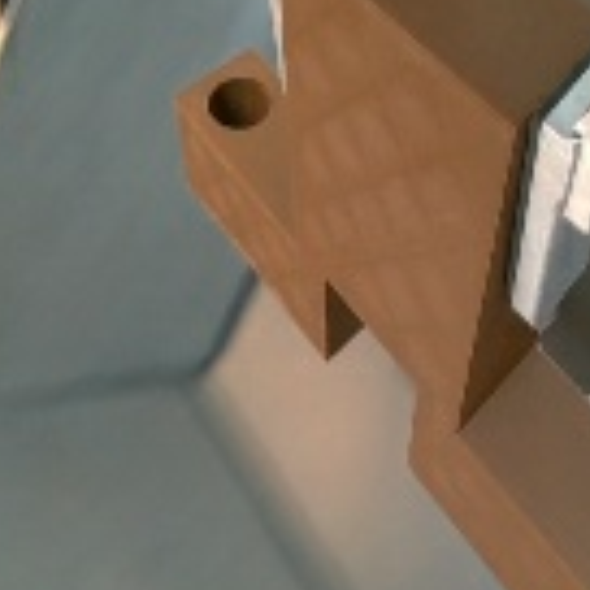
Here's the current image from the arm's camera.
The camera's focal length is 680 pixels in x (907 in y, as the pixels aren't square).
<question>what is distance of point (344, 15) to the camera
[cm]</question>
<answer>Approx. 12.2 cm.</answer>
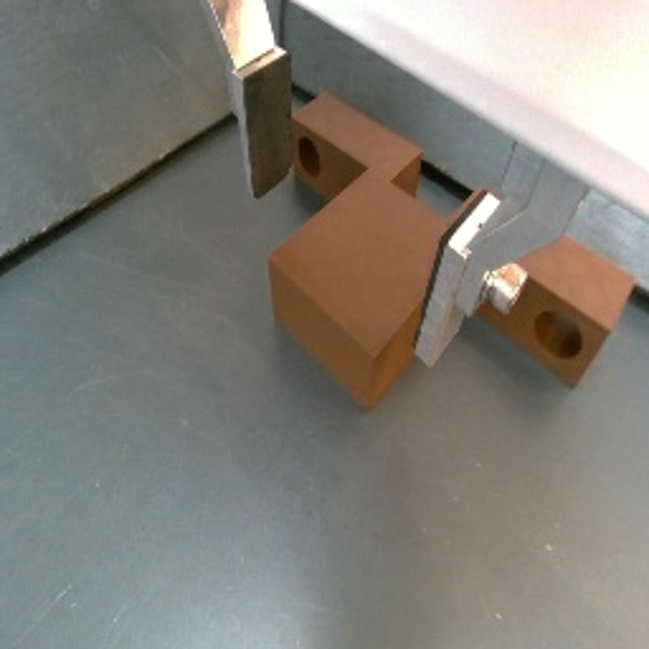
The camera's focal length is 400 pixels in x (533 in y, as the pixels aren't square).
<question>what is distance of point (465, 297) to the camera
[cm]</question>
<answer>Approx. 11.5 cm.</answer>
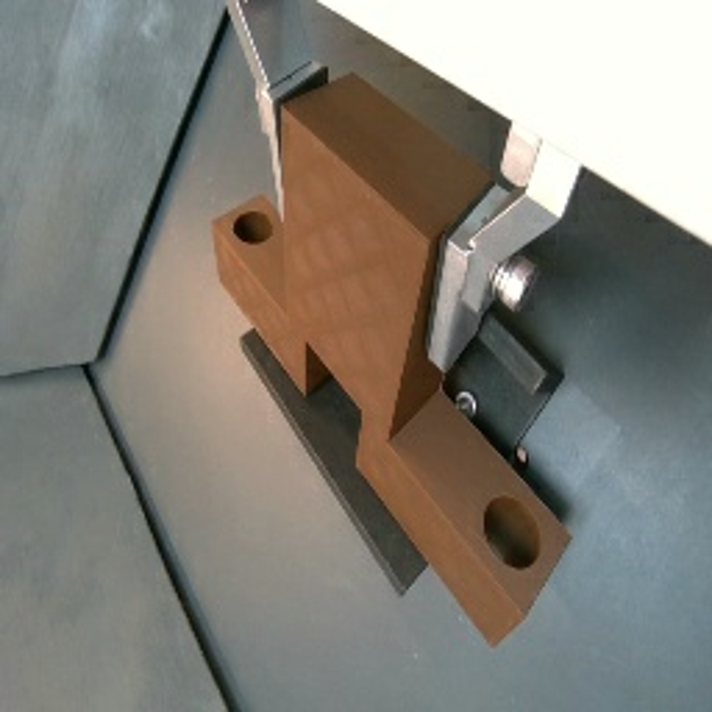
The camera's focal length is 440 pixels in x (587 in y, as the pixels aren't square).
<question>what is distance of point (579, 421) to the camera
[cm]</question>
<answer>Approx. 17.2 cm.</answer>
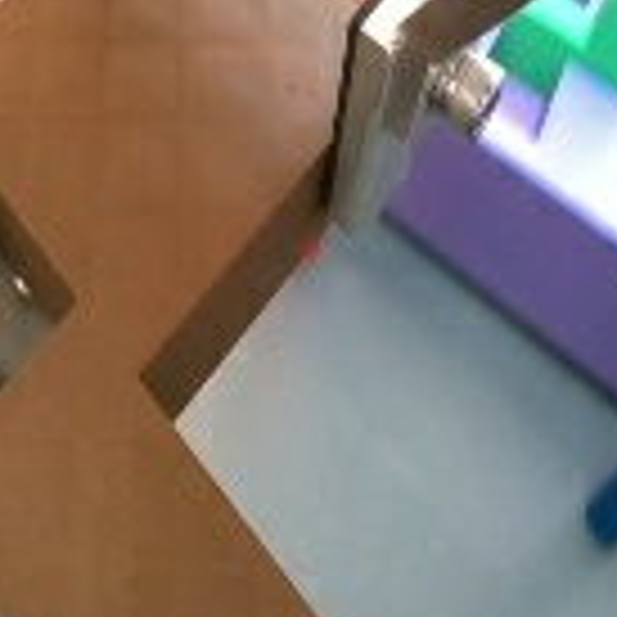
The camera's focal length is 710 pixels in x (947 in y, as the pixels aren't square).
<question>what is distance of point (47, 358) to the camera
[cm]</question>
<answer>Approx. 10.8 cm.</answer>
